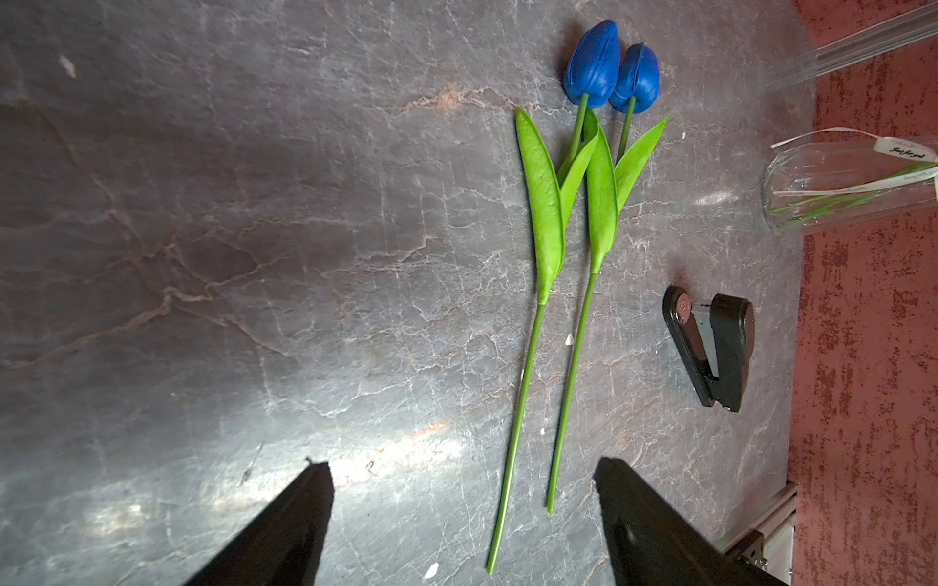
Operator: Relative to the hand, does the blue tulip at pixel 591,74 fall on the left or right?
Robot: Right
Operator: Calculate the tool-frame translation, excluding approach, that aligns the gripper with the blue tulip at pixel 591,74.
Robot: 80 mm to the right, 108 mm up
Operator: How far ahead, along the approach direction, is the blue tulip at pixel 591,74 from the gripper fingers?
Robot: Approx. 181 mm
